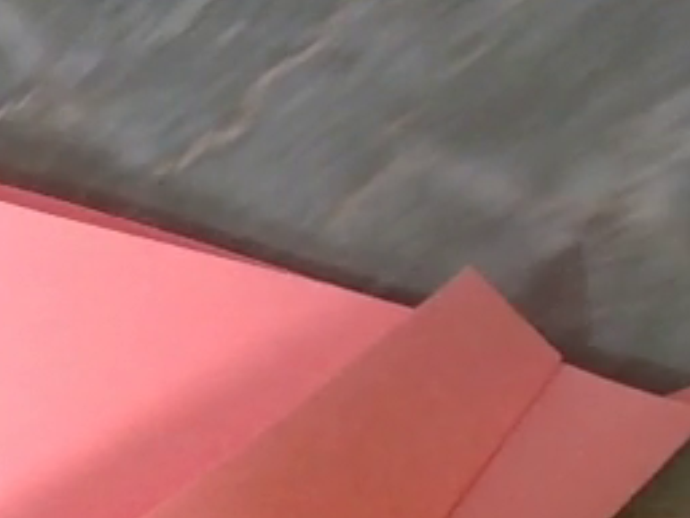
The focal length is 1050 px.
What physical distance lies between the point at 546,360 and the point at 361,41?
0.094 feet

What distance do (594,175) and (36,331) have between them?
55 millimetres

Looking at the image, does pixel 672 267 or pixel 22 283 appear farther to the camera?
pixel 22 283

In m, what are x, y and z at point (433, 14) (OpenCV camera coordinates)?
(0.007, -0.018, 0.081)

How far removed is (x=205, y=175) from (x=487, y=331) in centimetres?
2.9

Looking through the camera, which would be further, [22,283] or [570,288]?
[22,283]

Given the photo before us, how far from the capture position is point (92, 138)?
9.7 centimetres

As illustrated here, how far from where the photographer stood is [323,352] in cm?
8.7

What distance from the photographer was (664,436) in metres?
0.07

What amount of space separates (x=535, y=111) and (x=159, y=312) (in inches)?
1.48

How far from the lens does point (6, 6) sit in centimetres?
10.0

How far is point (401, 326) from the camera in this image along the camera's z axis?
8.1 cm

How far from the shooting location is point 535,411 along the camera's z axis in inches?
3.06

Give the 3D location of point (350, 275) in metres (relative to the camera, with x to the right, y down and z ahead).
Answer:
(0.000, 0.001, 0.086)

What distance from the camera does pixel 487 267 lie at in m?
0.08

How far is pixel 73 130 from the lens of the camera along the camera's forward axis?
3.85 inches

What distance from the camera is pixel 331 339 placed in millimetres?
86

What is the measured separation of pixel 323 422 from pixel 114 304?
0.02 metres

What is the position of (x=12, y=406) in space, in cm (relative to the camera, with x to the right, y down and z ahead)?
(-3.3, 1.5, 10.3)
